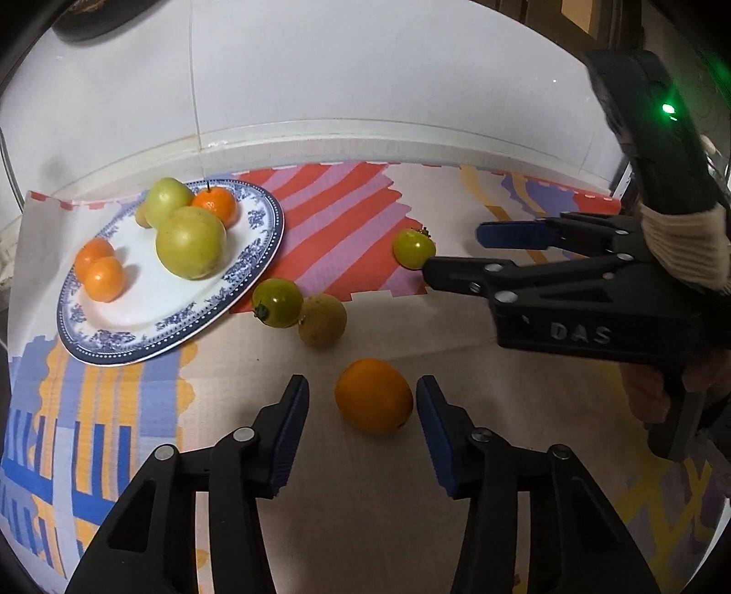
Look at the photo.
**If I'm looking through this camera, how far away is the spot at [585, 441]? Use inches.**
Around 4.7 in.

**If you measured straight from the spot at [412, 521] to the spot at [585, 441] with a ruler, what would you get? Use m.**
Around 0.120 m.

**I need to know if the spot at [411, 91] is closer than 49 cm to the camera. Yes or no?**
Yes.

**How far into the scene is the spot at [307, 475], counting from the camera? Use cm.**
Around 10.8 cm.

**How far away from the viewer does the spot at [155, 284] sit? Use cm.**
Around 16.4 cm.

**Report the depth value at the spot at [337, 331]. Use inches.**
Around 5.6 in.

